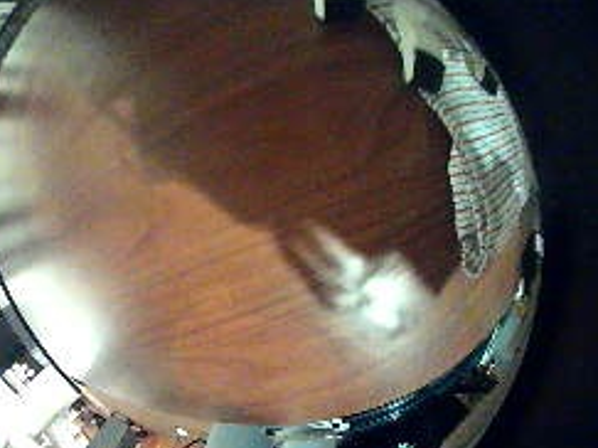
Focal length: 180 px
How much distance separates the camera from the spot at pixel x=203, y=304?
The depth is 2.7 inches.
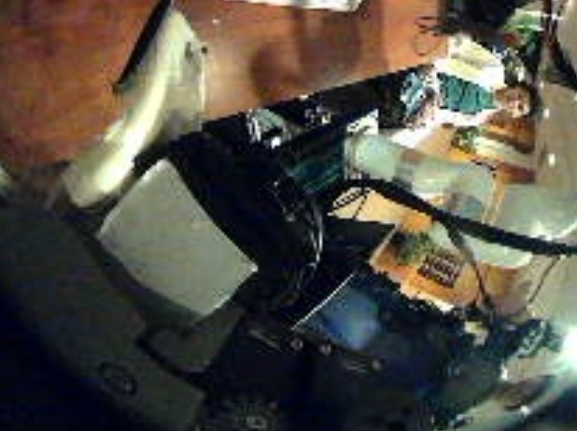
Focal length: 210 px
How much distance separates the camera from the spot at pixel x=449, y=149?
The depth is 191.3 inches.
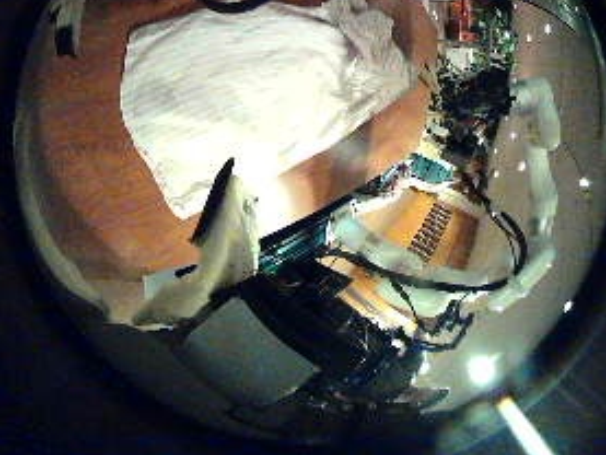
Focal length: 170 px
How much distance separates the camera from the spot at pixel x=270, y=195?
The depth is 10.4 inches.
